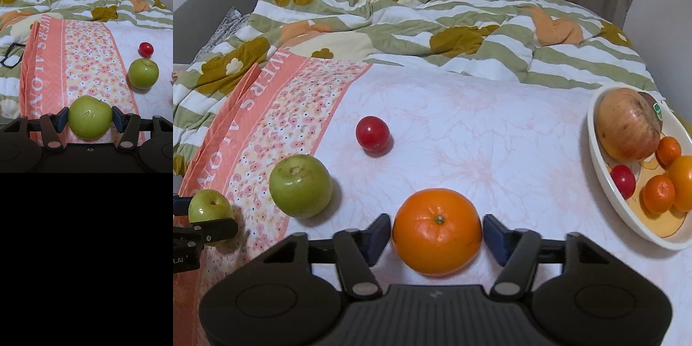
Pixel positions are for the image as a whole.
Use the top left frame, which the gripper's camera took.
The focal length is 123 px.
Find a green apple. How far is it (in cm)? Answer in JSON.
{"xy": [90, 117], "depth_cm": 12.0}
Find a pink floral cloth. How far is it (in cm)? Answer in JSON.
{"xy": [90, 59], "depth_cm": 22.9}
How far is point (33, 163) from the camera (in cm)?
4.3
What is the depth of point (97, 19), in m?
0.61
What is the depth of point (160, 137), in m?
0.06
